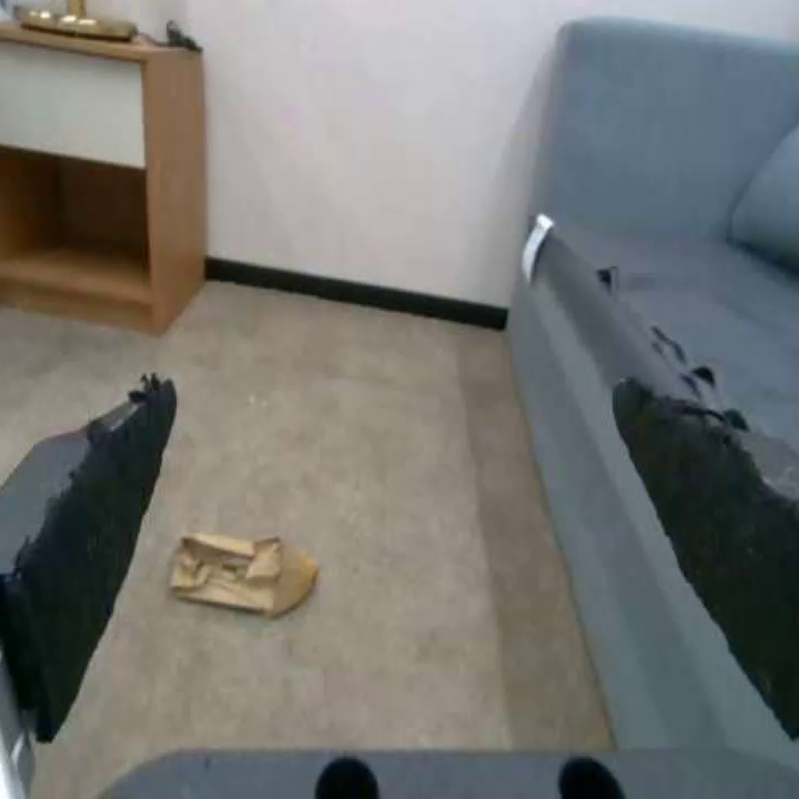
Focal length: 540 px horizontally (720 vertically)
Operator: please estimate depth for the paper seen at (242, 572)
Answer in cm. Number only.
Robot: 67.5
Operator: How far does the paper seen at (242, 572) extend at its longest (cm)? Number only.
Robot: 17.8
